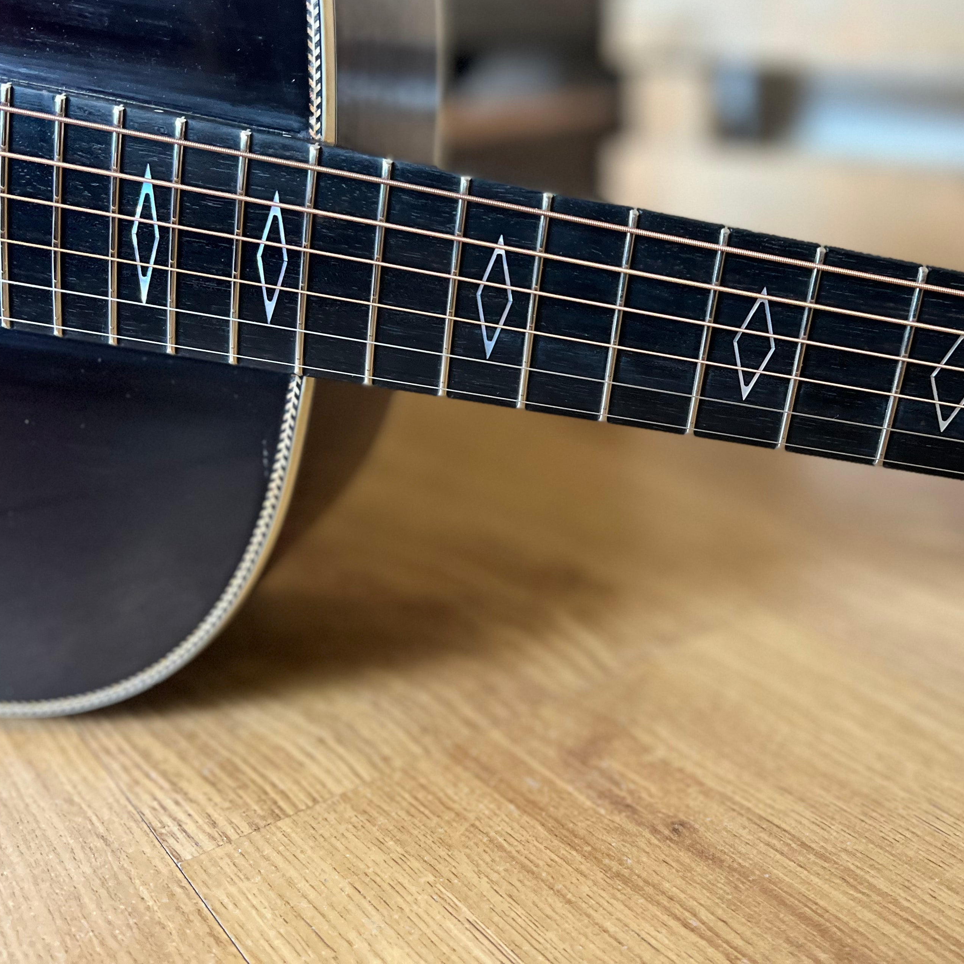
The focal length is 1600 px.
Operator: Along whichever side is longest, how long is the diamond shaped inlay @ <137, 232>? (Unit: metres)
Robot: Approx. 0.032m
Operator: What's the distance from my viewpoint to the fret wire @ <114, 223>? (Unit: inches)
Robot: Approx. 14.5in
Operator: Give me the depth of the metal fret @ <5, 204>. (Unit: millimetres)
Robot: Approx. 369mm
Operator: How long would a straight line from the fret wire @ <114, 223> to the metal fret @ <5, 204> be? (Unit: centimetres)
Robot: Approx. 2.6cm
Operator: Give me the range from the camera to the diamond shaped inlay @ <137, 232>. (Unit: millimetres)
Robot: Approx. 369mm
